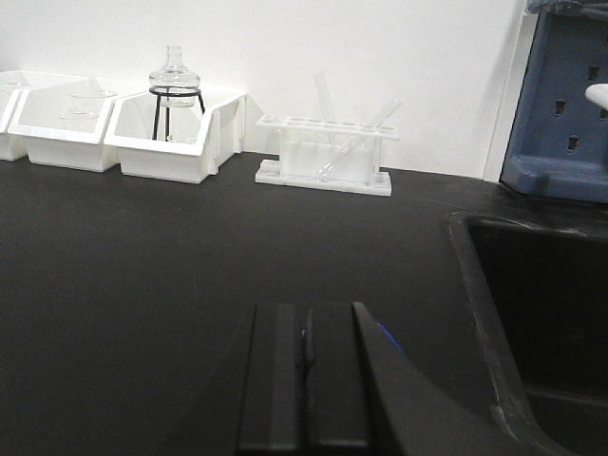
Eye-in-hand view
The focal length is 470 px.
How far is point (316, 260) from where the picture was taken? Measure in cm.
approx. 52.9cm

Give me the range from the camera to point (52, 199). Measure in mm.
approx. 636mm

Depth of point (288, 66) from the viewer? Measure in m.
approx. 0.836m

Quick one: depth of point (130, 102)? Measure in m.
approx. 0.745m

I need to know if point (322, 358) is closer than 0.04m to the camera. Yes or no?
no

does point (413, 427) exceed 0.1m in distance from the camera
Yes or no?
no

